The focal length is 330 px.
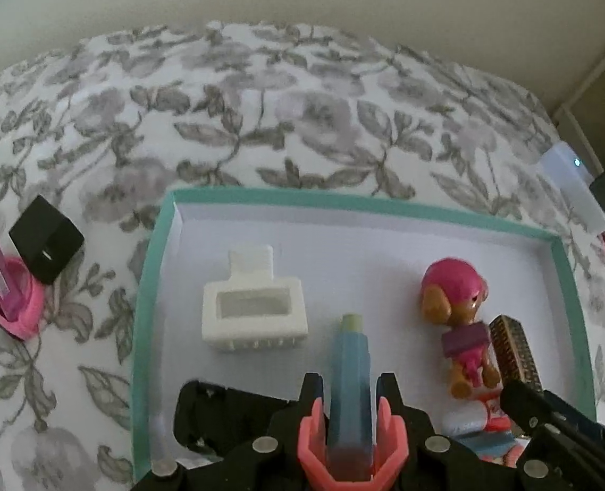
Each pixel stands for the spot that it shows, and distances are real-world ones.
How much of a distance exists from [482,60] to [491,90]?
0.087 m

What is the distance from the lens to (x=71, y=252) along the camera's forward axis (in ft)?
0.610

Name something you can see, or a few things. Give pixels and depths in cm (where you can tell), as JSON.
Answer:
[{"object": "floral bedspread", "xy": [268, 109], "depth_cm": 26.3}, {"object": "teal-rimmed white tray", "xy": [156, 264], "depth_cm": 16.9}, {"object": "white hair clip", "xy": [251, 310], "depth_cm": 15.8}, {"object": "black cube", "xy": [45, 241]}]

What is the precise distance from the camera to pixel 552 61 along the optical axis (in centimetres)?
36.1

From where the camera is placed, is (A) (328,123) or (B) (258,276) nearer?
(B) (258,276)

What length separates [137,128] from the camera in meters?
0.244

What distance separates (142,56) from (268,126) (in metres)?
0.214

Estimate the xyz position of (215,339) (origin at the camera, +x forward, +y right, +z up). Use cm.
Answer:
(14.4, -4.1, -4.2)

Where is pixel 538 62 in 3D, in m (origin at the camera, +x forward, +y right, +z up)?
(0.372, 0.363, 0.327)

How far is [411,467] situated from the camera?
0.064 metres

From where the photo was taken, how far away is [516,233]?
21.7cm

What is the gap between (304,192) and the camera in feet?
0.628

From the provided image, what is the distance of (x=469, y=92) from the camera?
1.122 feet

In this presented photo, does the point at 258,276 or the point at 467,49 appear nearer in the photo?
the point at 258,276

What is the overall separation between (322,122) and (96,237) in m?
0.197

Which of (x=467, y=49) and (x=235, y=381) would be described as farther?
(x=467, y=49)

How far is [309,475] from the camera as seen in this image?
0.064 metres

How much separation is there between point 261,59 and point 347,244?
23.7 centimetres
